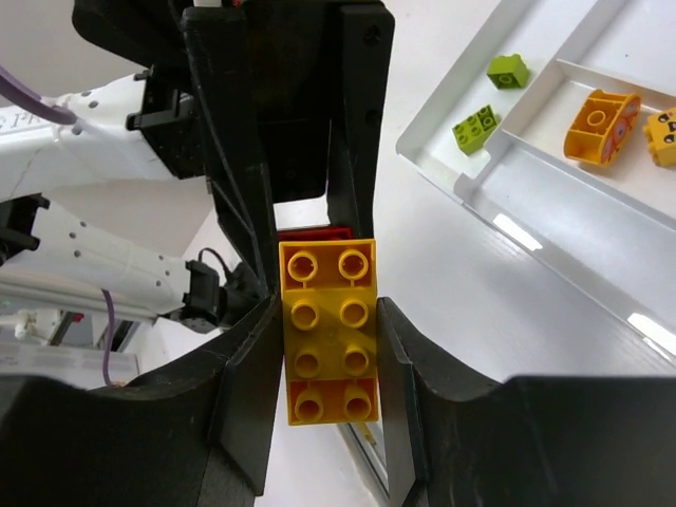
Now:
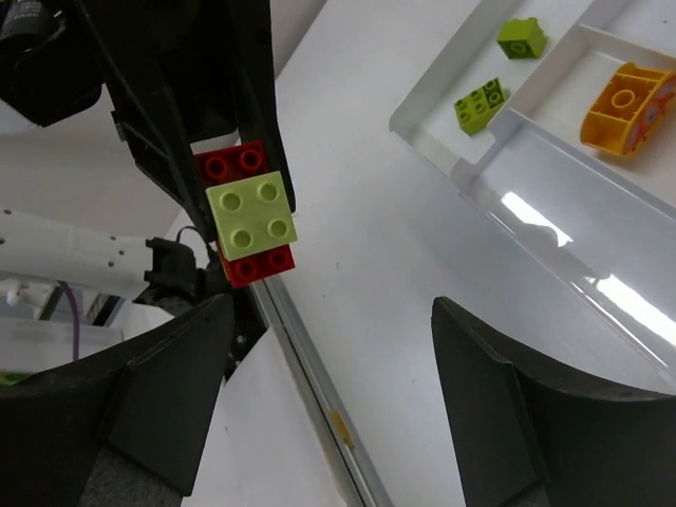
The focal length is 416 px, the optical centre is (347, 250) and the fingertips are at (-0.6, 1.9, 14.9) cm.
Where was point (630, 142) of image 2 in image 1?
[605, 152]
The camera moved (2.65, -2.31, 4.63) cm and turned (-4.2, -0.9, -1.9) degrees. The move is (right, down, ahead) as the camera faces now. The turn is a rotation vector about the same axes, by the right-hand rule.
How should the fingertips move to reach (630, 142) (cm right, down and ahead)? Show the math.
Match in image 1: (605, 152)
Lens distortion: small, but the point shifts too little to triangulate reliably
Depth ≈ 28.5 cm
Right of the camera ≈ 19.7 cm
Down from the camera ≈ -7.5 cm
Offset = (right, down, depth) - fingertips = (19.7, -7.5, 28.5) - (-0.6, 1.9, 14.9) = (20.3, -9.4, 13.6) cm
Would the fingertips close on that exact spot? no
